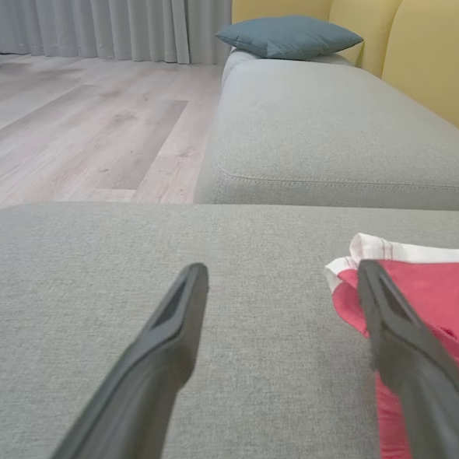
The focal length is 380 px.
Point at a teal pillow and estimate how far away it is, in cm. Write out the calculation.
Pixel: (299, 38)
Endpoints: (218, 38), (361, 38)
Span in pixels = 361 - 218 = 143 px
True span ≈ 62.7 cm
Distance = focal length · true span / span in pixels = 380 · 62.7 / 143 = 166.6 cm
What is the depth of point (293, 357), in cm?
22.9
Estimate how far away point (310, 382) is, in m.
0.215
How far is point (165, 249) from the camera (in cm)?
32.4
